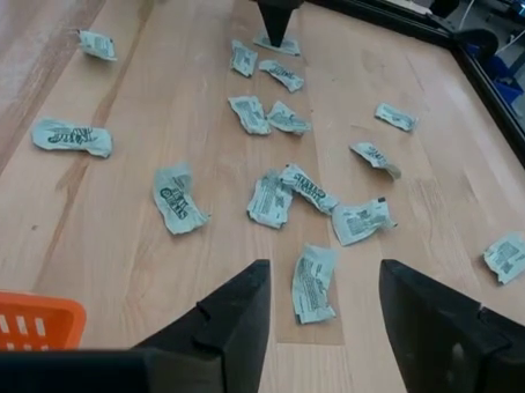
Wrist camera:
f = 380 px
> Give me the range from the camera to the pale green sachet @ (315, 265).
27.0 centimeters
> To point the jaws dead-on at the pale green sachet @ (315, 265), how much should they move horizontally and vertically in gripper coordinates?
0.9 centimeters to the right, 7.6 centimeters down
